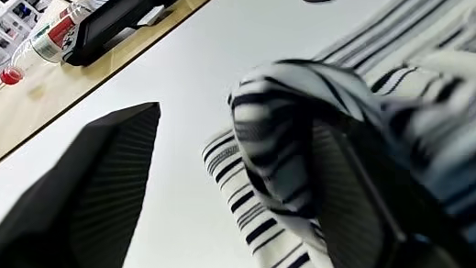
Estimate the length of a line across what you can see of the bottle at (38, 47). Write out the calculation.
Physical span ≈ 5.9 cm
Edge pixels: (30, 36), (50, 63)
Span in the image = √((50 − 30)² + (63 − 36)²) = 34 px
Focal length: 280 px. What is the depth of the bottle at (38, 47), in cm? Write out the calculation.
Depth = focal length × physical span ÷ span in the image = 280 × 5.9 ÷ 34 = 48.6 cm
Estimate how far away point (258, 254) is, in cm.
12.2
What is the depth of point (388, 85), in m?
0.137
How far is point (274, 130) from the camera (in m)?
0.085
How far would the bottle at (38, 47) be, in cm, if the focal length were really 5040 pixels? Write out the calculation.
Depth = focal length × physical span ÷ span in the image = 5040 × 5.9 ÷ 34 = 874.6 cm
